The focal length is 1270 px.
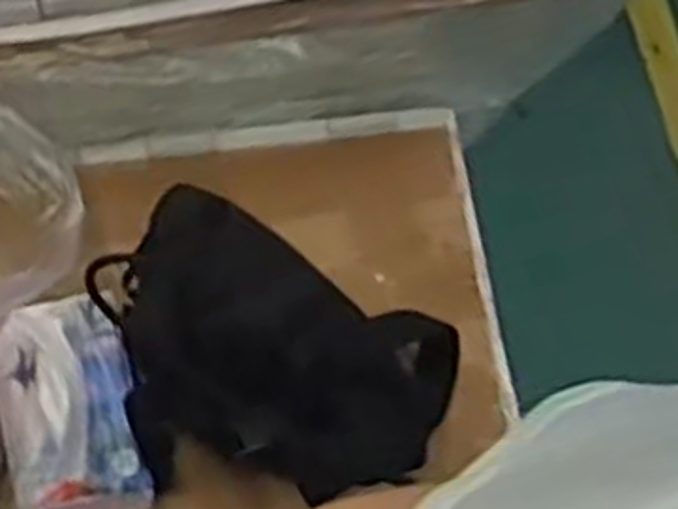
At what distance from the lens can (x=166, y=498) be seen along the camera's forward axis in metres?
0.876

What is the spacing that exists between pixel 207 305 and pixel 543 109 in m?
0.747

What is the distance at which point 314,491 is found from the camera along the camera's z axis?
0.852 metres

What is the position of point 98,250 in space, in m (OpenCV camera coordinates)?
(-0.179, -0.003, 0.936)

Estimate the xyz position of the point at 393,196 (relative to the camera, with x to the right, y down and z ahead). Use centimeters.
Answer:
(4.1, -4.5, 100.2)

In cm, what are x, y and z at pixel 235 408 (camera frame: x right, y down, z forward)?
(-6.6, 9.8, 80.3)

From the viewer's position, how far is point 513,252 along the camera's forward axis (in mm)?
1575

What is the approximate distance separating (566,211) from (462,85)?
1.694 ft

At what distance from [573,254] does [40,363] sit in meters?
0.854

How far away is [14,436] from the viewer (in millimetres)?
802

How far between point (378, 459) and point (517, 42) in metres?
0.362

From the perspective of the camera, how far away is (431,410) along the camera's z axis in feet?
2.961

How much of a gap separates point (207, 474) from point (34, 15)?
33.2 cm

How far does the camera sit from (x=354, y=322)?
3.027 ft

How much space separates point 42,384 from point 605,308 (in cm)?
86.8

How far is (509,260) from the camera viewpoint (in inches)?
62.37

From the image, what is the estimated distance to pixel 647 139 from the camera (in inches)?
55.36

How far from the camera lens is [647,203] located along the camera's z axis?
1.420 metres
